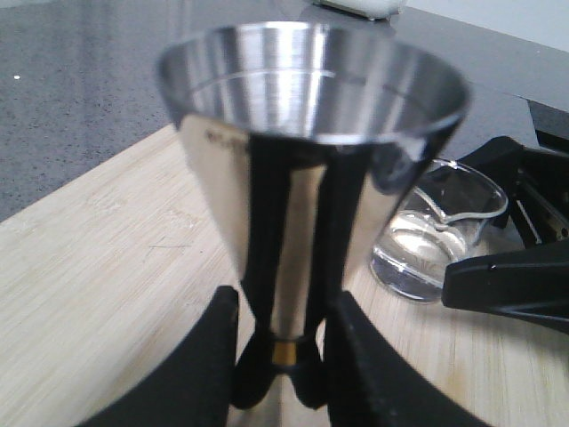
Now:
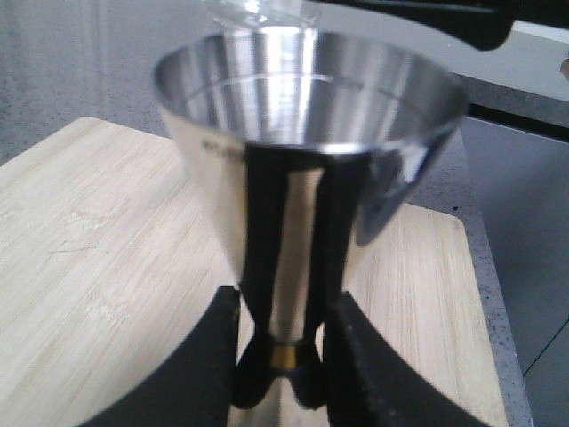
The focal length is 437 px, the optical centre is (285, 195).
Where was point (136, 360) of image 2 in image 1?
hidden
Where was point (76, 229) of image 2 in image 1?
[172, 226]
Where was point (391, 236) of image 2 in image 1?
hidden
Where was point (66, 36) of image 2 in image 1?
[158, 41]
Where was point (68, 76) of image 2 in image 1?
hidden
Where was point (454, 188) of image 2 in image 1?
hidden
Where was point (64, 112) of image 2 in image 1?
[158, 114]
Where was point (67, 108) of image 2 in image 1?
[161, 110]
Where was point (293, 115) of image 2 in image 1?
moved
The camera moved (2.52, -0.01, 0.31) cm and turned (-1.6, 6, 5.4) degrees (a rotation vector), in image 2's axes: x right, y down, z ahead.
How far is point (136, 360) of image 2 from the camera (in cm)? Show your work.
In image 1: hidden, so can't triangulate
Depth by eye ≈ 18.2 cm
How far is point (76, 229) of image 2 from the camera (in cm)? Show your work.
In image 1: (172, 226)
Lens distortion: small
Corrected for the turn = (172, 226) rotated by (1.6, -6, -5.4) degrees = (125, 228)
Disparity in x = 125 − 76 = 49 px
Pixels from centre = 125 − 285 = -160 px
Depth = (focal length × move right − pixels from centre × move ahead) ÷ disparity = (437 × 2.52 − (-160) × 0.31) ÷ 49 = (1101.24 − (-49.6)) ÷ 49 = 1150.84 ÷ 49 = 23.5 cm
